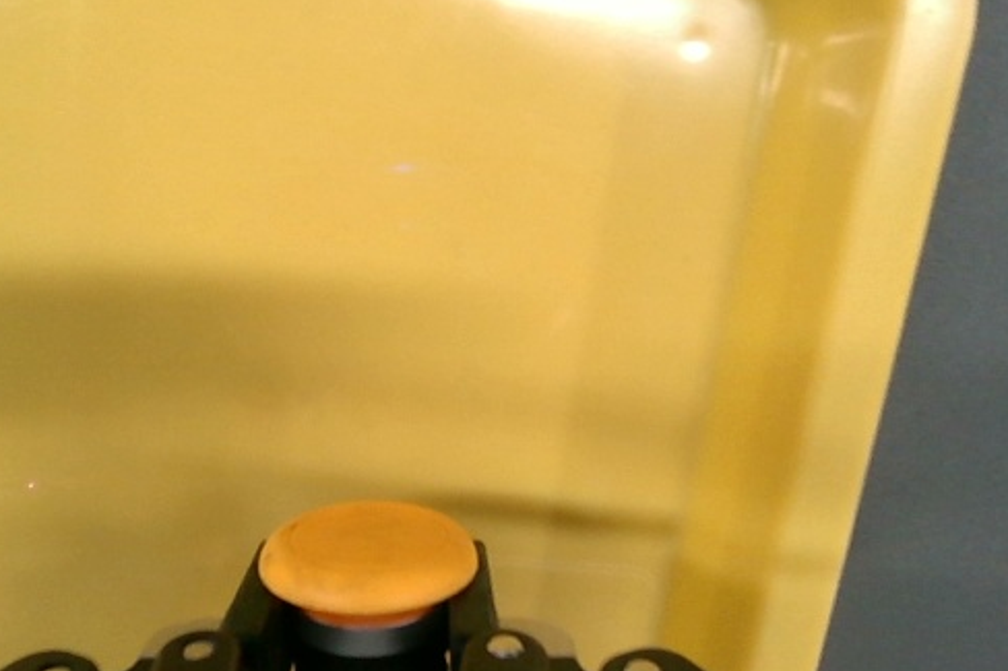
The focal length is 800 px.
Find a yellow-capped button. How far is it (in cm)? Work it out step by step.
Location: (364, 564)
Edges: (259, 563), (478, 563)
Span in the image = 478 - 259 = 219 px
Real span ≈ 3.8 cm
Depth = focal length × real span / span in the image = 800 × 3.8 / 219 = 13.9 cm
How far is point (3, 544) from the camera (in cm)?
19.4
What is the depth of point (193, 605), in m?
0.198
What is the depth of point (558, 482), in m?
0.191
